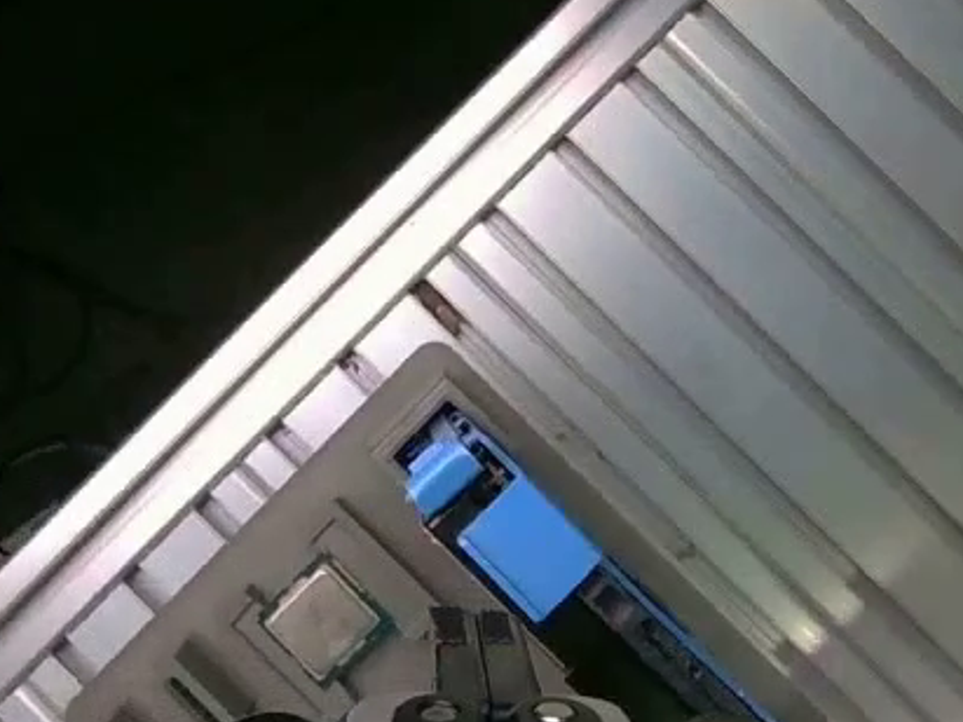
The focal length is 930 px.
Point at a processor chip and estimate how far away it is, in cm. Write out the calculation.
Location: (317, 622)
Endpoints: (290, 654), (355, 589)
Span in pixels = √((355 - 290)² + (654 - 589)²) = 92 px
Actual span ≈ 3.4 cm
Distance = focal length · actual span / span in pixels = 930 · 3.4 / 92 = 34.4 cm
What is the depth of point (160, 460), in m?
0.36
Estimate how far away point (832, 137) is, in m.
0.37
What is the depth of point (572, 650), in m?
0.21
